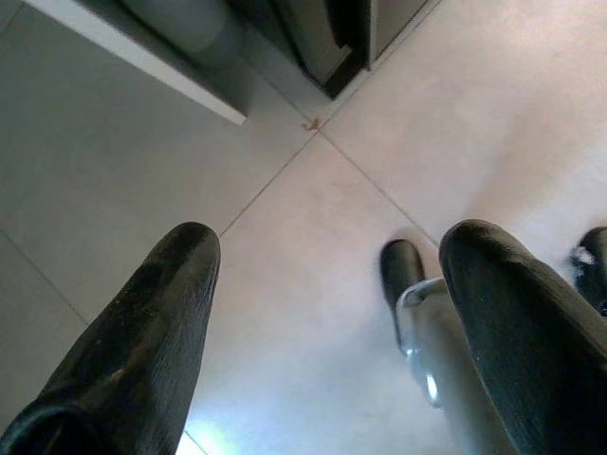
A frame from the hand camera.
(1) The spot at 206,178 — depth? I need it in centimetres. Answer in JSON.
Solution: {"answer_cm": 62.9}
(2) What depth does the camera see the spot at 493,138 at? I need it in centimetres. Answer in JSON.
Solution: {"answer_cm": 57.8}
(3) Distance of the spot at 367,212 from the lens? I need it in centimetres. Answer in JSON.
Solution: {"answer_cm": 61.1}
(4) need distance the spot at 367,212 to the spot at 399,279
I need it in centimetres. Answer in JSON.
Solution: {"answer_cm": 11.4}
